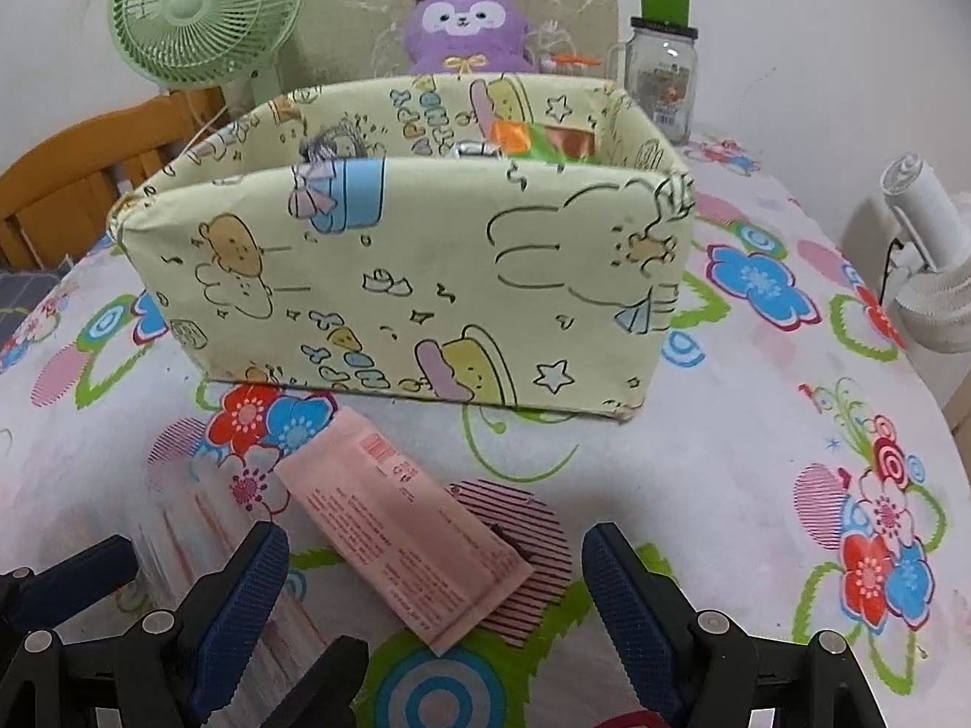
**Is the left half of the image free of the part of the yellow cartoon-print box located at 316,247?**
no

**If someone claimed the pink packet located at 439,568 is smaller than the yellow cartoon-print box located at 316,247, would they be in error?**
no

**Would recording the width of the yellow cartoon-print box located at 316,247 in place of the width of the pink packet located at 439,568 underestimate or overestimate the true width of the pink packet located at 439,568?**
overestimate

